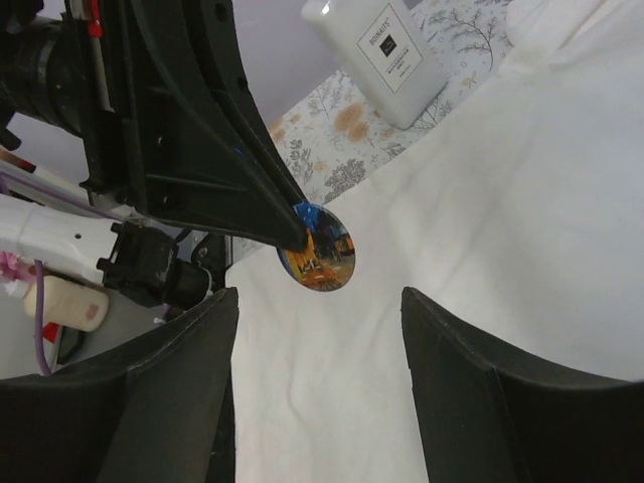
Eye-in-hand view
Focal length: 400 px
What's the camera depth reading for point (x=194, y=455) in cm? No need to be exact. Reply in plain English.
Depth: 10 centimetres.
Which of point (x=342, y=365) and point (x=19, y=362) is the camera farther from? Reply in plain English.
That would be point (x=19, y=362).
Depth-wise, how much farther is point (x=21, y=176) than point (x=138, y=440) in cm? No need to be exact. Reply in plain English.
About 57 centimetres further away.
In this picture, how far from the camera is point (x=21, y=240) in cm? No need to be exact. Reply in plain English.
Approximately 40 centimetres.
How far off is point (x=381, y=213) from whoever took this picture in cm? No need to be exact. Reply in plain English.
Looks like 41 centimetres.
Now find how far point (x=194, y=455) is from point (x=342, y=365). Measure in cm. No need to be exact. Reply in plain English.
Best guess: 27 centimetres.
